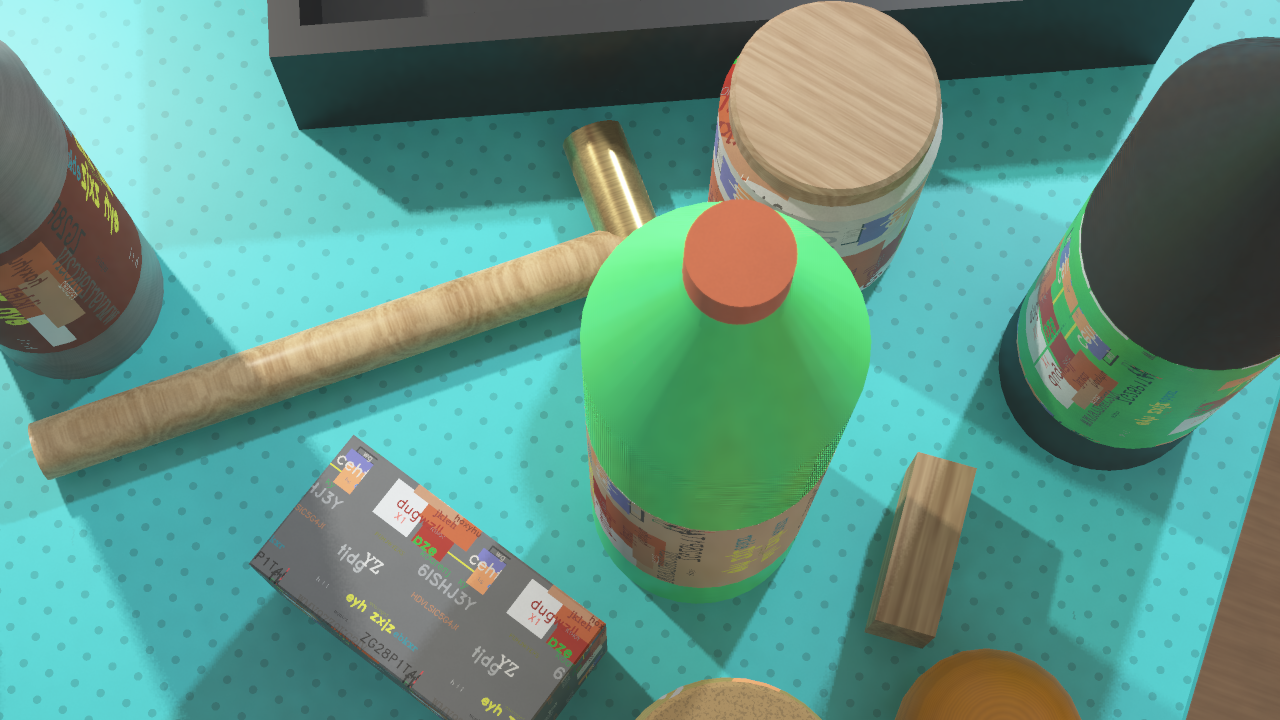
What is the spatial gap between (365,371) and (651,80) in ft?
0.572

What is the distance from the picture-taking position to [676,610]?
0.801m

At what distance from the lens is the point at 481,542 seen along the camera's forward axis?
0.732 metres

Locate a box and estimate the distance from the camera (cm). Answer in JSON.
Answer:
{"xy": [429, 595], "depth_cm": 72.7}

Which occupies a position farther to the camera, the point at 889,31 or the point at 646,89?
the point at 646,89

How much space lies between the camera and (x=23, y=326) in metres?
0.752

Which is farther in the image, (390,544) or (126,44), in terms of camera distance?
(126,44)

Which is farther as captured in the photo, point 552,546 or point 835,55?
point 552,546

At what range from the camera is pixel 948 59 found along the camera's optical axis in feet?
2.775

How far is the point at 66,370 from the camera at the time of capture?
2.666ft

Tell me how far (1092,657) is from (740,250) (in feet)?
1.169

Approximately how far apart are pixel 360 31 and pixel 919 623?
1.065 feet

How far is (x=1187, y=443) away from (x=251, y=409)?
391 millimetres

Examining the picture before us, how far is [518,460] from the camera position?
2.683 feet

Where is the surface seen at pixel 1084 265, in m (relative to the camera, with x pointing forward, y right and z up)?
(0.678, 0.154, 0.033)

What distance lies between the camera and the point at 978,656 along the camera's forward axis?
746 millimetres

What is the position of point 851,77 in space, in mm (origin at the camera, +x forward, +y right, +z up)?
(727, 79, 105)

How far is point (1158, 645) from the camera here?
79.9 centimetres

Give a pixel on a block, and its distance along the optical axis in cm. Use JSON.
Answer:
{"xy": [920, 550], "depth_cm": 77.3}
